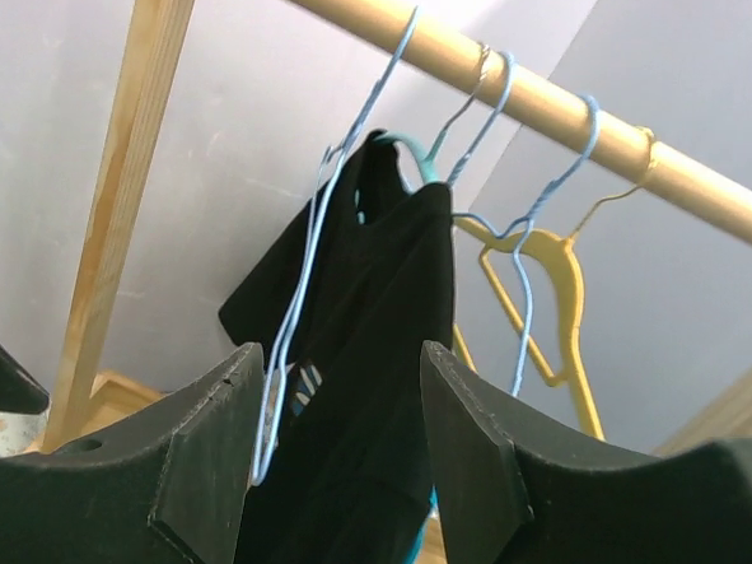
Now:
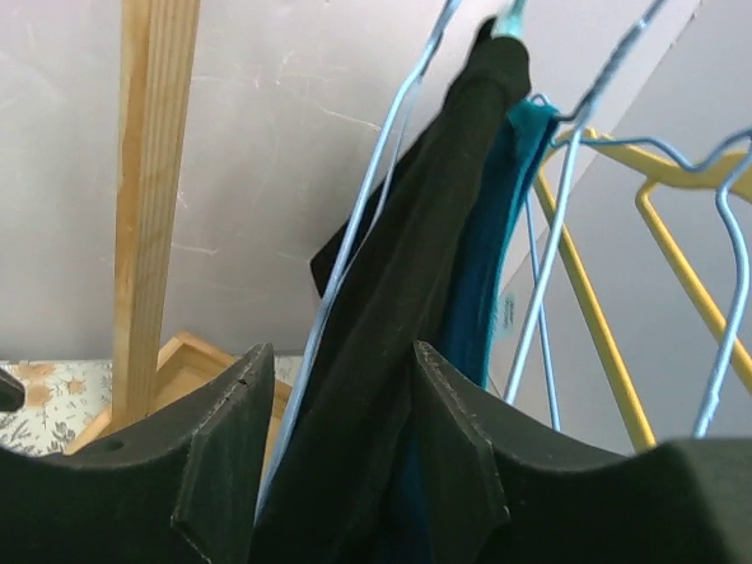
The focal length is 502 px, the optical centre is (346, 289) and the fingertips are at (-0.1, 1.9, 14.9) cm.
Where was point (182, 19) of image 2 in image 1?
[154, 118]
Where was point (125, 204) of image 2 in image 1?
[91, 252]
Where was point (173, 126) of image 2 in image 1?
[136, 191]
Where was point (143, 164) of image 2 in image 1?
[111, 221]
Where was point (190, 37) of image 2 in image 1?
[157, 128]
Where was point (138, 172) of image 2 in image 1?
[106, 227]
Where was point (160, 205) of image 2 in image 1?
[117, 254]
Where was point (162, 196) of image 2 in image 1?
[119, 246]
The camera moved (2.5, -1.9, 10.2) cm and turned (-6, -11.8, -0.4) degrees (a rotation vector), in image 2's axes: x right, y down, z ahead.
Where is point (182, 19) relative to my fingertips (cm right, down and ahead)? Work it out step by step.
In image 1: (154, 118)
Lens distortion: small
Without the rotation = (154, 118) rotated by (6, 11.8, 0.4) degrees = (261, 67)
Shift in x = 261 - 182 = 79 px
Pixels from centre = 261 - 346 = -85 px
Depth = (focal length * move right - pixels from centre * move ahead) / shift = (502 * 2.5 - (-85) * 10.2) / 79 = (1255 - (-867)) / 79 = 2122 / 79 = 26.9 cm
Right of the camera ~ -8.9 cm
Down from the camera ~ -14.6 cm
Offset = (right, down, depth) - fingertips = (-8.9, -14.6, 26.9) - (-0.1, 1.9, 14.9) = (-8.8, -16.5, 12.0) cm
Would closing now pinch that exact spot? no
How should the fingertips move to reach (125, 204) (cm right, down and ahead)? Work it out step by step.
In image 1: (91, 252)
Lens distortion: small
Without the rotation = (91, 252) rotated by (6, 11.8, 0.4) degrees = (208, 202)
Shift in x = 208 - 125 = 83 px
Pixels from centre = 208 - 346 = -138 px
Depth = (focal length * move right - pixels from centre * move ahead) / shift = (502 * 2.5 - (-138) * 10.2) / 83 = (1255 - (-1407.6)) / 83 = 2662.6 / 83 = 32.1 cm
Right of the camera = (x - centre x) * depth / focal length = (125 - 346) * 32.1 / 502 = -14.1 cm
Down from the camera = (y - centre y) * depth / focal length = (204 - 289) * 32.1 / 502 = -5.4 cm
Offset = (right, down, depth) - fingertips = (-14.1, -5.4, 32.1) - (-0.1, 1.9, 14.9) = (-14.0, -7.3, 17.2) cm
Would closing now pinch that exact spot? no
